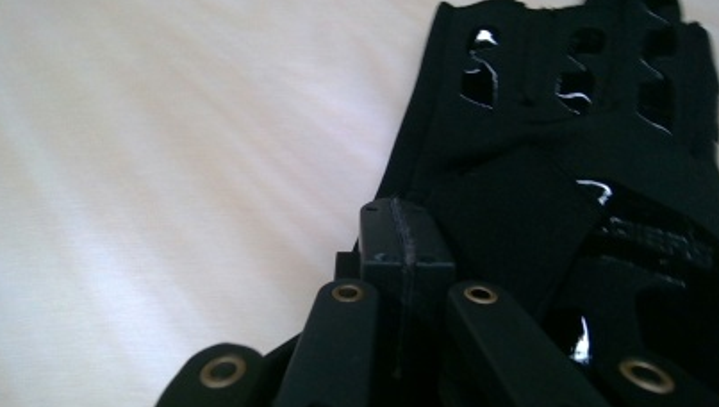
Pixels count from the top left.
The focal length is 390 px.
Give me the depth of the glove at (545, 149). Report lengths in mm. Looking through the camera, the glove at (545, 149) is about 112 mm away.
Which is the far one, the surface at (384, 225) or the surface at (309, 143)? From the camera's viewpoint, the farther of the surface at (384, 225) and the surface at (309, 143) is the surface at (309, 143).
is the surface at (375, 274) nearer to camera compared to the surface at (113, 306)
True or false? True.
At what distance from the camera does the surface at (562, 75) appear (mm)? The range from the camera to the surface at (562, 75) is 129 mm.
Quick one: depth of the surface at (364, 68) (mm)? The surface at (364, 68) appears at a camera distance of 145 mm.
